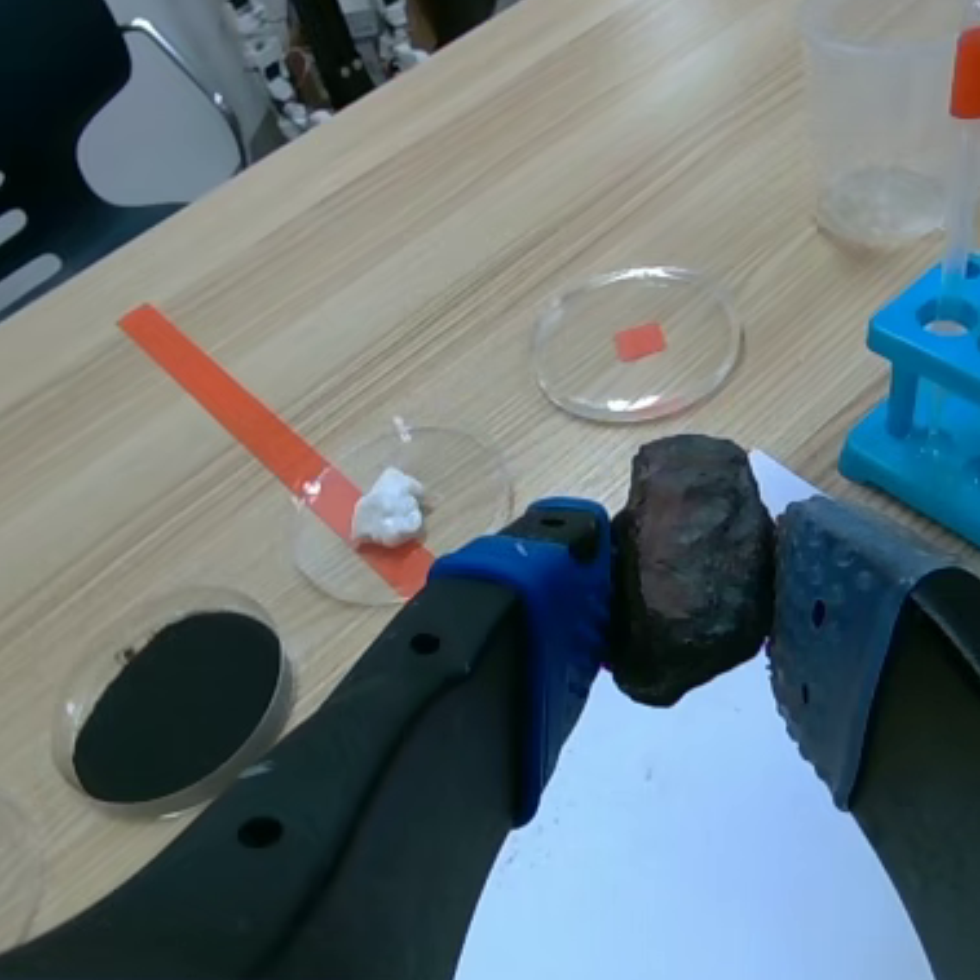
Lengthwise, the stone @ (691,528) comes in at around 3 centimeters.
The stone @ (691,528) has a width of 2 centimeters.
